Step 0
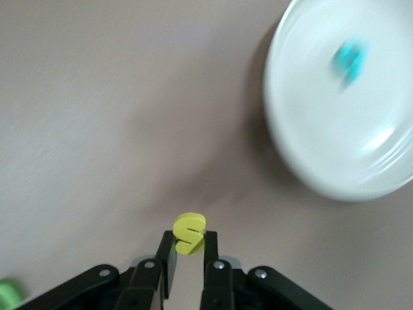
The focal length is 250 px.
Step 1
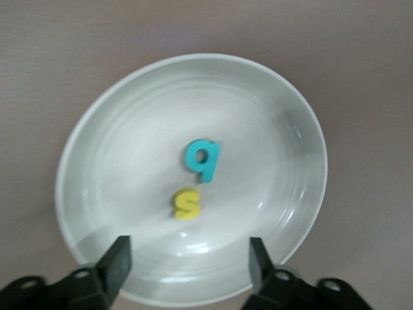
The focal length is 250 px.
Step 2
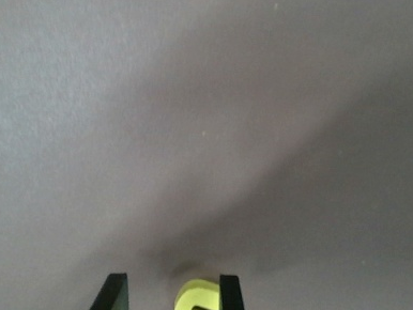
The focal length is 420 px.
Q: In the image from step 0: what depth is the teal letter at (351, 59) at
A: 22.3 centimetres.
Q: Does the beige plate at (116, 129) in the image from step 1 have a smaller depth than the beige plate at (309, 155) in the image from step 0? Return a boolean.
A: True
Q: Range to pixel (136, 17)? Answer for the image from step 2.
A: 16.7 centimetres.
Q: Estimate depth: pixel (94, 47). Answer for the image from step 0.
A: 19.1 centimetres.
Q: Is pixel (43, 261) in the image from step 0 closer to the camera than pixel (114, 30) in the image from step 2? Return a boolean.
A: False
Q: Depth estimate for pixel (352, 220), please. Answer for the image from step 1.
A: 26.0 centimetres.
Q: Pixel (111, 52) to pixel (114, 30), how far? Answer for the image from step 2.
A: 0.9 centimetres.
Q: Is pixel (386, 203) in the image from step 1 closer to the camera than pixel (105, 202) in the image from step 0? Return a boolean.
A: False
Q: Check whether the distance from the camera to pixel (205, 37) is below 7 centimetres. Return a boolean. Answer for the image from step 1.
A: False
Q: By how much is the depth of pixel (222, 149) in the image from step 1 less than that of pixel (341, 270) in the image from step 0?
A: 7.1 centimetres.
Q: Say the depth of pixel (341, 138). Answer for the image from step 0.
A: 23.6 centimetres.
